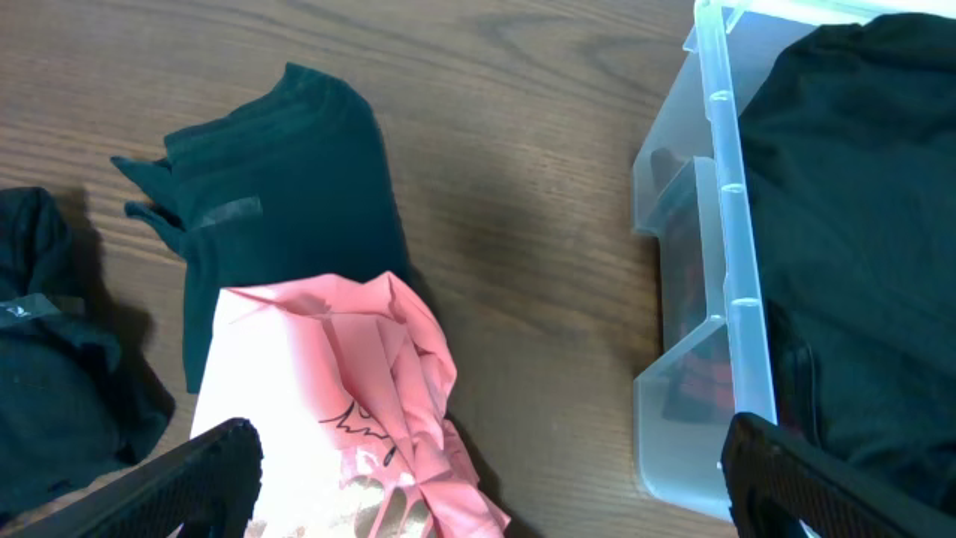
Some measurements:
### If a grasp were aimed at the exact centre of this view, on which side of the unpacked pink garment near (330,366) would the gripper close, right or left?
right

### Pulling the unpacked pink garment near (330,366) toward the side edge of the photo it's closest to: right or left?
left

